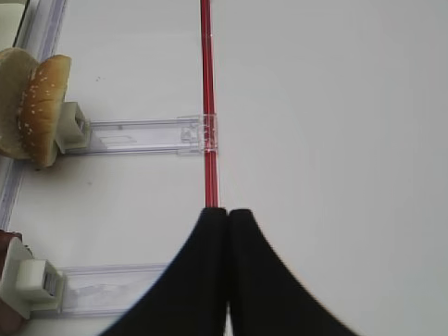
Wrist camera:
> My fingers vs the red strip @ (x=206, y=88): how far apart, left to right (mm)?
left by 20 millimeters
> how far is the red strip @ (x=206, y=88) in front of gripper along the direction its pointing
Options: 324 millimeters | 650 millimeters | 81 millimeters | 162 millimeters
324 millimeters
